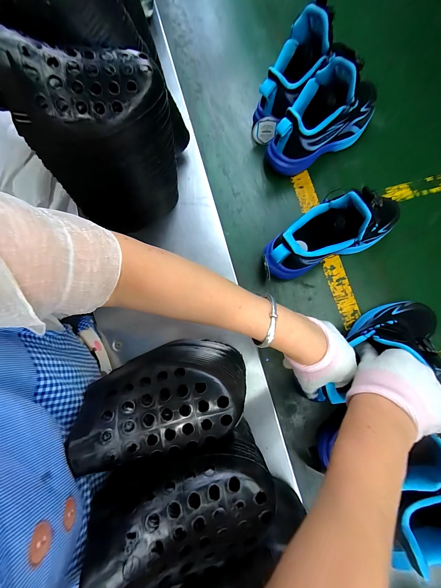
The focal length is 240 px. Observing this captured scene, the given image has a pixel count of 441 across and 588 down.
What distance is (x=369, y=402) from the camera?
231 millimetres

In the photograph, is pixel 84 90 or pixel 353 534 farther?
pixel 84 90

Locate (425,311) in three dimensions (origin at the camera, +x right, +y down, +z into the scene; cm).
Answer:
(30.0, 2.5, 35.7)

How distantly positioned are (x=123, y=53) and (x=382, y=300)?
19.02 inches

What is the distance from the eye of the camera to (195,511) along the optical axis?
0.180m

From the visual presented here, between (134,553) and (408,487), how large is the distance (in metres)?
0.304

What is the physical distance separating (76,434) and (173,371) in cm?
8.8

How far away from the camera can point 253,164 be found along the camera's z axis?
46.5cm

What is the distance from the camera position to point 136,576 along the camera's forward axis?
0.158m

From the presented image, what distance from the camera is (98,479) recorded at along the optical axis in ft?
0.772

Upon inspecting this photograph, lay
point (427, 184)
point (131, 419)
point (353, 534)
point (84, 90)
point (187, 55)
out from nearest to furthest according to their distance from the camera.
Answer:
1. point (353, 534)
2. point (131, 419)
3. point (84, 90)
4. point (427, 184)
5. point (187, 55)

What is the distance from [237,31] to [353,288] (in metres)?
0.629

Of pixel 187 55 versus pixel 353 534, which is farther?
pixel 187 55

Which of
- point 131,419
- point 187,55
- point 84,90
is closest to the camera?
point 131,419

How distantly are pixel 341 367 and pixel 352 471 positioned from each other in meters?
0.103

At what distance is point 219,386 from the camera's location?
215mm

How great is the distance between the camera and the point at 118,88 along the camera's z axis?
23.6 cm

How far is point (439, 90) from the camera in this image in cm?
57.0

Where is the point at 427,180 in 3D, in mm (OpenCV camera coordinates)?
(382, -209, 449)

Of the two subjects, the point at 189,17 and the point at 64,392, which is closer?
the point at 64,392

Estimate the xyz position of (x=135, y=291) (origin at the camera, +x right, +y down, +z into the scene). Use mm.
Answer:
(-74, -3, 213)

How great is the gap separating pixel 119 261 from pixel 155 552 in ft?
0.687

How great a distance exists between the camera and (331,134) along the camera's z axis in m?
0.411
